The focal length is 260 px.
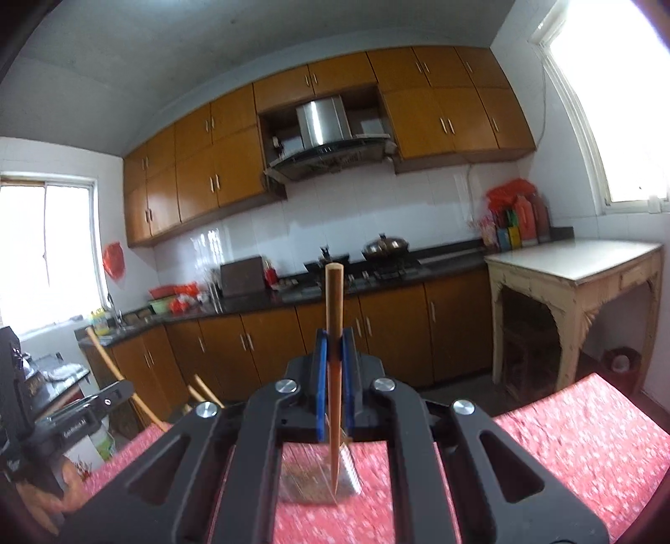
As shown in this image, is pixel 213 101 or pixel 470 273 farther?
pixel 213 101

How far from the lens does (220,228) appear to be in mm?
2148

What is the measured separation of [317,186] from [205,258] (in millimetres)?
1223

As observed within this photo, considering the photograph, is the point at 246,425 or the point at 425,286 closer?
the point at 246,425

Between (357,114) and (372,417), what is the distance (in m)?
2.241

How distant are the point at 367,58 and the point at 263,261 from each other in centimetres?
184.5

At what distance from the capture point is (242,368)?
1.614m

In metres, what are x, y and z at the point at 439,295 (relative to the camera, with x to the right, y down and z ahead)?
(0.601, 0.126, 1.370)

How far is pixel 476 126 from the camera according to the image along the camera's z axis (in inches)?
54.22

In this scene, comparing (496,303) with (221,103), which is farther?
(221,103)

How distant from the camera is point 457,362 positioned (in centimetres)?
141.4

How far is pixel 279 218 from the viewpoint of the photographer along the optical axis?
204.8 cm

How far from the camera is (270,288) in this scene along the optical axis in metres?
2.052

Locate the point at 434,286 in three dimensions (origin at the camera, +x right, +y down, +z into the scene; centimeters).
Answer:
(56.7, 7.8, 136.9)

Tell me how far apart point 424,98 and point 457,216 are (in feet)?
3.088

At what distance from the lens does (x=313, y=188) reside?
197.6cm

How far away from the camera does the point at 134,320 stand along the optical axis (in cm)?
181.4

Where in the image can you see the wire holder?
[318,481]
